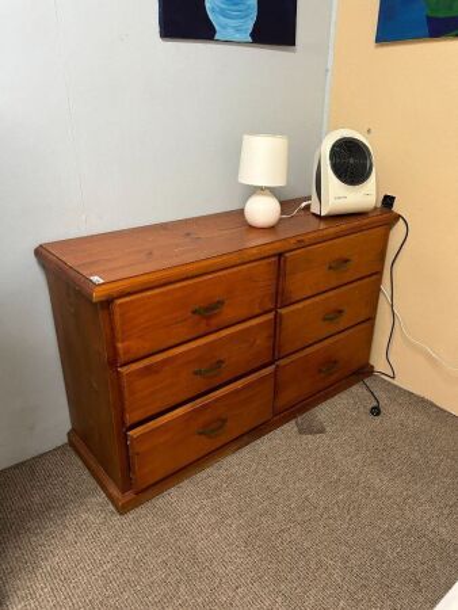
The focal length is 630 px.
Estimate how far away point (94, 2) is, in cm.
190.7
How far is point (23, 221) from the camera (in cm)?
198.5
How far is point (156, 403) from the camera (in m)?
1.958
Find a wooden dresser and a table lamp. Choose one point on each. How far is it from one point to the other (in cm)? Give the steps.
Wooden dresser: pixel (206, 335), depth ≈ 201.2 cm
Table lamp: pixel (263, 176), depth ≈ 210.0 cm
Gap in the image plane ≈ 55.9 cm
Depth gap = 210.0 - 201.2 = 8.8 cm
Straight-line distance = √(gap in the image plane² + depth gap²) = √(55.9² + 8.8²) = 56.6 cm
